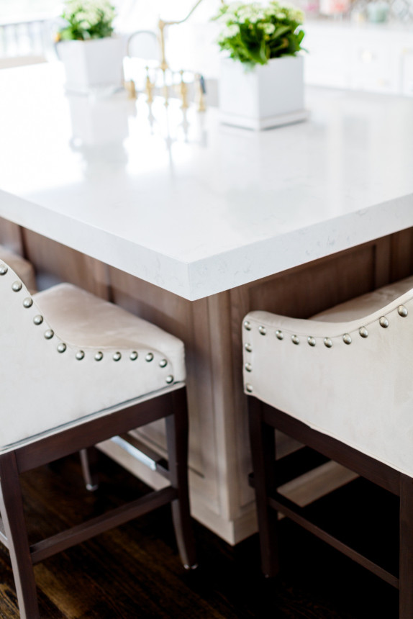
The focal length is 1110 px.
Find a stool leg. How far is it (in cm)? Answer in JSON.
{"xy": [264, 485], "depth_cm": 254.8}
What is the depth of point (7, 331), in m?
2.215
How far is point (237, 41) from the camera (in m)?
2.884
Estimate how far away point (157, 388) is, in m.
2.460
